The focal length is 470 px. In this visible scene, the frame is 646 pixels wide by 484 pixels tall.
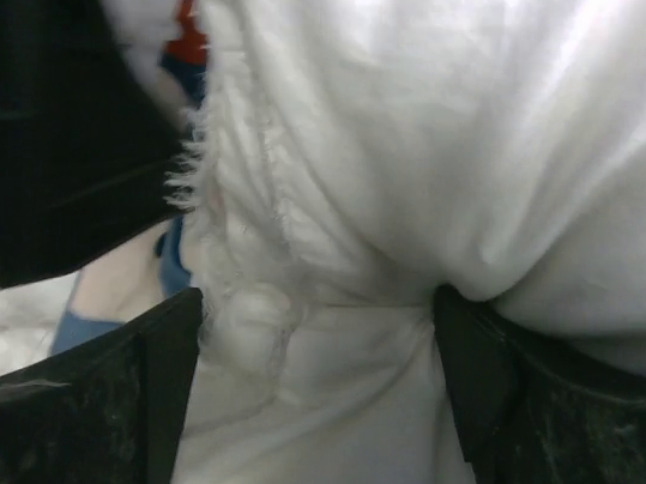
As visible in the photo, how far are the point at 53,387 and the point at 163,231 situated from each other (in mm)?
176

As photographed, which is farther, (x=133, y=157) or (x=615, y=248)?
(x=133, y=157)

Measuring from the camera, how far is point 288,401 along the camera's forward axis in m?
0.141

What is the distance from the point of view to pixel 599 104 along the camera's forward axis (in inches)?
2.95

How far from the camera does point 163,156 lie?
0.490 feet

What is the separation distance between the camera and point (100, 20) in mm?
106

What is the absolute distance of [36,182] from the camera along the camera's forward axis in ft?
0.368

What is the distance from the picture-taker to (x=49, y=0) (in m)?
0.095

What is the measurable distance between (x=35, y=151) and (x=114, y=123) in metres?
0.026

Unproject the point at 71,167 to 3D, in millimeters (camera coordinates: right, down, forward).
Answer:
(-66, -20, 126)

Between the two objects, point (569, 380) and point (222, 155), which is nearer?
point (569, 380)

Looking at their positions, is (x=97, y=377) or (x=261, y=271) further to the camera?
(x=261, y=271)

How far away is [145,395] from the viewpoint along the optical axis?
0.342ft

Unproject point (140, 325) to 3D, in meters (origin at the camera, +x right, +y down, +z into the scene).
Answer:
(-0.042, 0.019, 0.110)

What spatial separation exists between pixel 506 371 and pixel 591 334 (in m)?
0.017

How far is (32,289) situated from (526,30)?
0.839 ft

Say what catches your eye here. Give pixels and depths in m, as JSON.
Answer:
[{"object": "pillow", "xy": [459, 127], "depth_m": 0.086}]

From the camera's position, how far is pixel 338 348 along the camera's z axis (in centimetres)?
13.3
